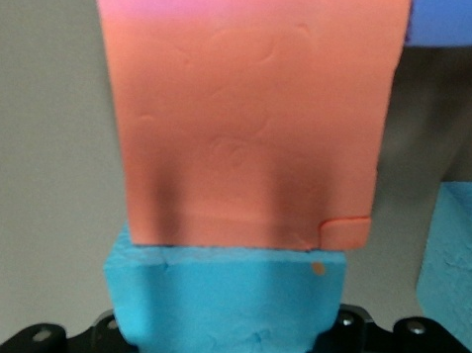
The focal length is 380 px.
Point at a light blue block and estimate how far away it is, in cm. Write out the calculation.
Location: (233, 299)
Edges: (111, 298), (331, 326)
Apparent span = sqrt((331 - 111)^2 + (326 - 298)^2) = 222 px
Actual span ≈ 5.8 cm
Distance from the camera = focal length * actual span / apparent span = 380 * 5.8 / 222 = 9.9 cm
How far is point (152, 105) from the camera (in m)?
0.076
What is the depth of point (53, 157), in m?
0.155
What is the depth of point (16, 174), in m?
0.159
